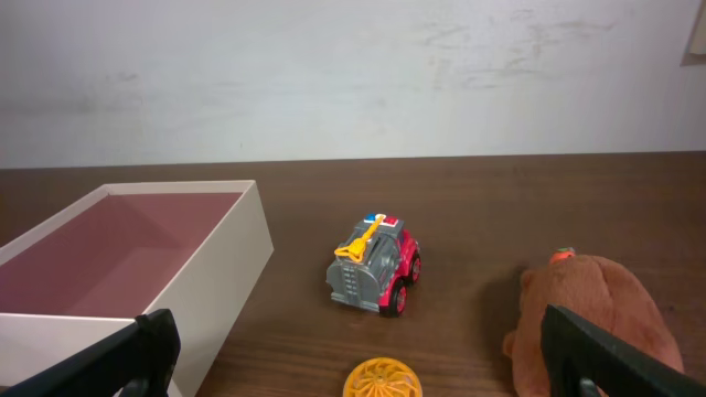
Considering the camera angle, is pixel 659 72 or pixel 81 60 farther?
pixel 81 60

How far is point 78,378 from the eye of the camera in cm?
6.3

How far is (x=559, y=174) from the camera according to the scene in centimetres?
51.2

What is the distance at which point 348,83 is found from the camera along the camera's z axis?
0.58 meters

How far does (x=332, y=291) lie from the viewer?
0.35 metres

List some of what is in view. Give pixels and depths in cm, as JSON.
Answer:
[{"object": "brown plush toy", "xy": [602, 314], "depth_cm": 20.3}, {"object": "yellow ball", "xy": [384, 379], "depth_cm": 23.9}]

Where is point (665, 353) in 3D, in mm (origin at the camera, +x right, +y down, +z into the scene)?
(168, 83, 189)

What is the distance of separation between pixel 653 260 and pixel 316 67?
501 millimetres

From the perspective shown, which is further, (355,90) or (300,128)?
(300,128)

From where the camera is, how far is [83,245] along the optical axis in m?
0.38

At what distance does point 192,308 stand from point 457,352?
0.675 ft

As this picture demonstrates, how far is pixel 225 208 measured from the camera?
41.0 centimetres

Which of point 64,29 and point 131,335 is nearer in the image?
point 131,335

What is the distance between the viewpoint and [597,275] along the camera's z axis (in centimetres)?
22.2

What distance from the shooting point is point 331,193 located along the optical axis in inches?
20.98

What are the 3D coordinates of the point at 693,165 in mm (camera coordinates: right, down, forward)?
(480, -44, 496)

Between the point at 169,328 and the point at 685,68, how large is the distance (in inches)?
27.12

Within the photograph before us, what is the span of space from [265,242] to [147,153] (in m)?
0.47
